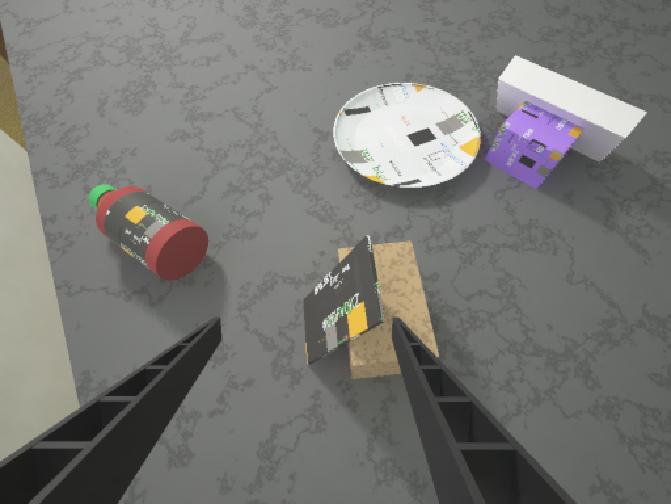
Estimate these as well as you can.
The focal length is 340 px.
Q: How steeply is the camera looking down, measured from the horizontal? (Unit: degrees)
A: 62°.
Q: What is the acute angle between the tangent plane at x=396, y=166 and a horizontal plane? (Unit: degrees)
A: 0°.
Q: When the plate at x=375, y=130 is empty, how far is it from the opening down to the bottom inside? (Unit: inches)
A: 0.5 inches.
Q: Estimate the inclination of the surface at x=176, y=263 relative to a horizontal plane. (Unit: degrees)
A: 90°.
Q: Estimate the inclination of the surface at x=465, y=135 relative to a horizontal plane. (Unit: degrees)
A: 24°.
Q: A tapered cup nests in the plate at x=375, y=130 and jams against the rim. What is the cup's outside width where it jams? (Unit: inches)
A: 7.0 inches.
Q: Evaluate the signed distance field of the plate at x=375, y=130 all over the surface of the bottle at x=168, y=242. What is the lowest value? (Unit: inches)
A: 7.0 inches.
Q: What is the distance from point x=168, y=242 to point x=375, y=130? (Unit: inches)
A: 11.3 inches.
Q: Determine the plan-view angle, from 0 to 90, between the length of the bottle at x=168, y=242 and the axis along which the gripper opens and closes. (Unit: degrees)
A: 34°.
